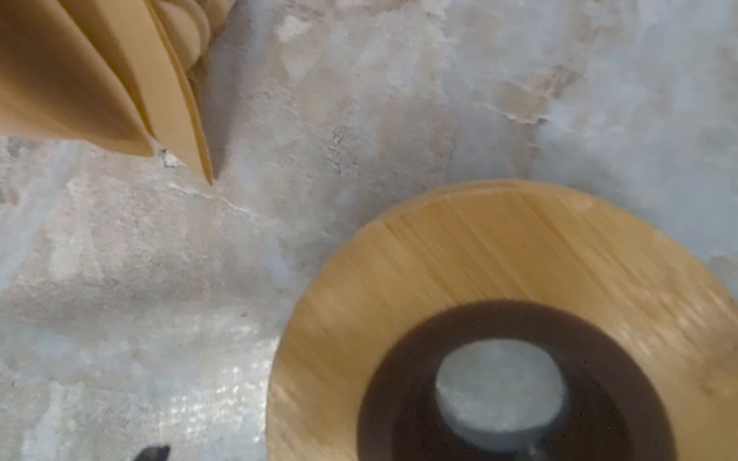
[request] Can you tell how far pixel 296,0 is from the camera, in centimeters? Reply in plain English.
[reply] The camera is separated from pixel 296,0 by 12.8 cm.
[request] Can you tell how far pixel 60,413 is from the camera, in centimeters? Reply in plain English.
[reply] The camera is separated from pixel 60,413 by 16.4 cm.
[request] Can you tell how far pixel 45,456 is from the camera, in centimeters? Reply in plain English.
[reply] The camera is separated from pixel 45,456 by 16.8 cm.
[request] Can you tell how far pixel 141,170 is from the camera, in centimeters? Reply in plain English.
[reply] The camera is separated from pixel 141,170 by 14.4 cm.
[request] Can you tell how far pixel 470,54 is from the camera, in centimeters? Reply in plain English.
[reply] The camera is separated from pixel 470,54 by 12.6 cm.
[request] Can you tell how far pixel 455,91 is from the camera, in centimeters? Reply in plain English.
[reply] The camera is separated from pixel 455,91 by 12.8 cm.
